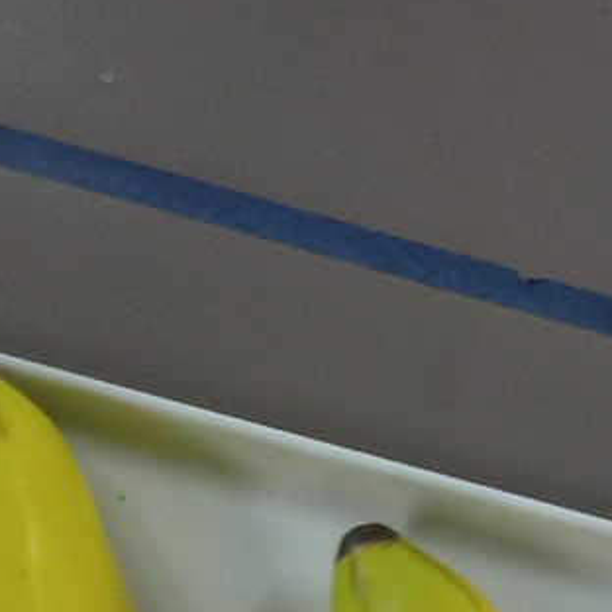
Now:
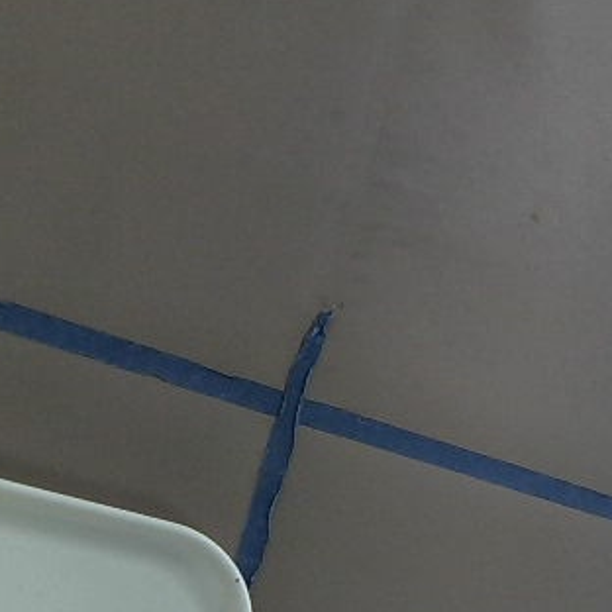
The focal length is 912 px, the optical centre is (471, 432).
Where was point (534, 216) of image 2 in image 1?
out of view
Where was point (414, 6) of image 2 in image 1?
out of view
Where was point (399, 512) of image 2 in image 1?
out of view
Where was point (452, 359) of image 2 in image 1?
out of view
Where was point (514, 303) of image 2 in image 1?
out of view
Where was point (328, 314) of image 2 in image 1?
out of view
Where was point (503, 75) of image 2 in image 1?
out of view
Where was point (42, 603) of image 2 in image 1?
out of view
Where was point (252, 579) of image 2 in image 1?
out of view
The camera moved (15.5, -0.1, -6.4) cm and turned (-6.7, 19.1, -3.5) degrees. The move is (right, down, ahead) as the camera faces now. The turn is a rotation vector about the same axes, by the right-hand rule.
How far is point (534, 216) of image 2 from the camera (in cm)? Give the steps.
In image 1: out of view, so can't triangulate
Depth by eye: about 38.5 cm
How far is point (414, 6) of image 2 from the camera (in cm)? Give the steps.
In image 1: out of view, so can't triangulate
Depth by eye: about 37.2 cm
